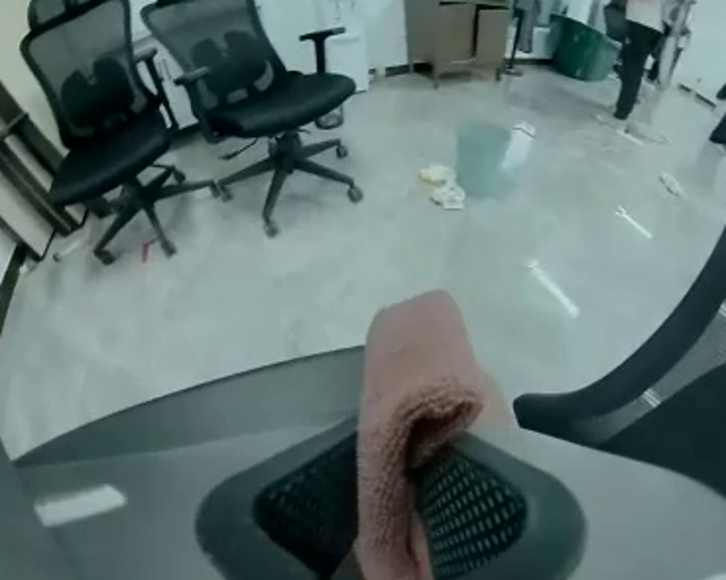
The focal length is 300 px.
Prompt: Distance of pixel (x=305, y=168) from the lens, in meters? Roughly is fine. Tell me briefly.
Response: The depth of pixel (x=305, y=168) is 1.3 m.

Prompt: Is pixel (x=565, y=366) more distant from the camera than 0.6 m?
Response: Yes

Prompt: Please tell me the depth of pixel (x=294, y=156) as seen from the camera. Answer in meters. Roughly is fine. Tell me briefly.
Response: The distance between the lens and pixel (x=294, y=156) is 1.3 m.

